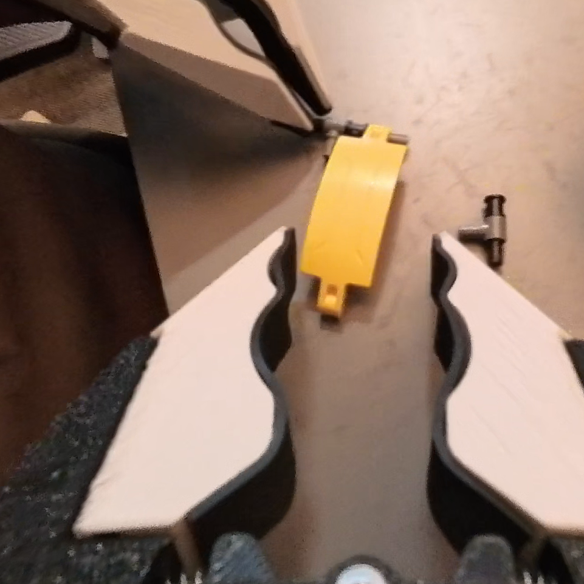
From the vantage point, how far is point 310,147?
0.18 m

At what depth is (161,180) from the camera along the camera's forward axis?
19.8cm

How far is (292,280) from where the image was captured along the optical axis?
12.2 cm

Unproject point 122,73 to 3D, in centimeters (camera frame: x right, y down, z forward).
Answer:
(-6.8, -9.2, 21.7)

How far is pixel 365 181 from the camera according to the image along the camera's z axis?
157mm

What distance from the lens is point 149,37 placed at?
0.15m

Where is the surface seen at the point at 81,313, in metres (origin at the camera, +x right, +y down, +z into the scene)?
(-0.072, 0.007, 0.190)

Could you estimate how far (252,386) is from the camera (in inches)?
3.35

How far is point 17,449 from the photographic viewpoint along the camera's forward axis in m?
0.17

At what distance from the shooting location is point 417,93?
17.9 centimetres

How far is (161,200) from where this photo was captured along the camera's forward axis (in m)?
0.20

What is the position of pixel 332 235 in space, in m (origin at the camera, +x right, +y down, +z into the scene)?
(0.014, -0.018, 0.156)
